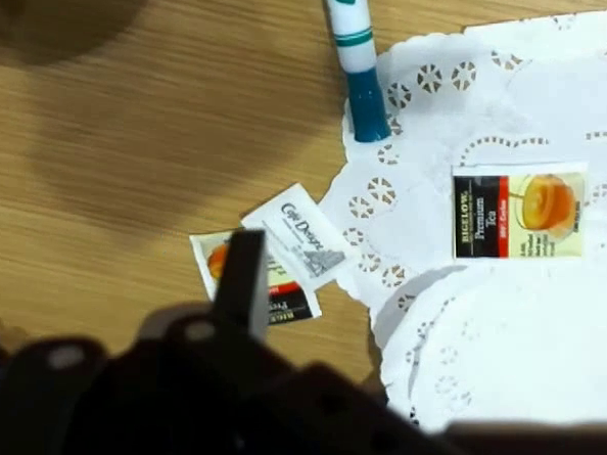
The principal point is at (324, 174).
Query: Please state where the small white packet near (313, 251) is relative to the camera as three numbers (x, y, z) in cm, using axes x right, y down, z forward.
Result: [-0.7, 4.2, 40.5]
